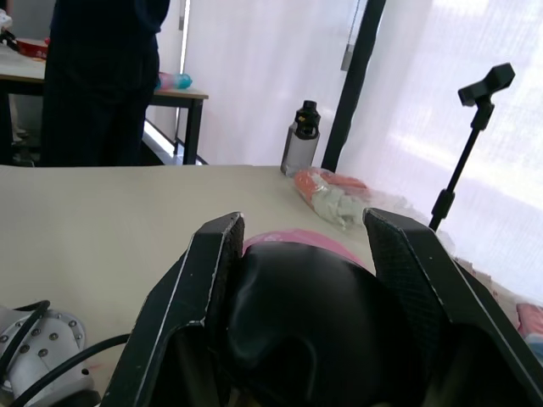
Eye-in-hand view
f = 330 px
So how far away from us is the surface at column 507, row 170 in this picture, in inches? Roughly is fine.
The depth is 28in.
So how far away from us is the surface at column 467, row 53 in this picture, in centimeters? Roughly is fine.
Roughly 77cm from the viewpoint.
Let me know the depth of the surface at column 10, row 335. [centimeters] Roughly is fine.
The camera is 23cm from the surface at column 10, row 335.
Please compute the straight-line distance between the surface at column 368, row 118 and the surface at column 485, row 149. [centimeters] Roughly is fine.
Estimated: 34cm.
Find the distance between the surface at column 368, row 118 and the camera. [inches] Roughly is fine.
Maybe 39in.
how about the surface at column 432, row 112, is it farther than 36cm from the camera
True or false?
true
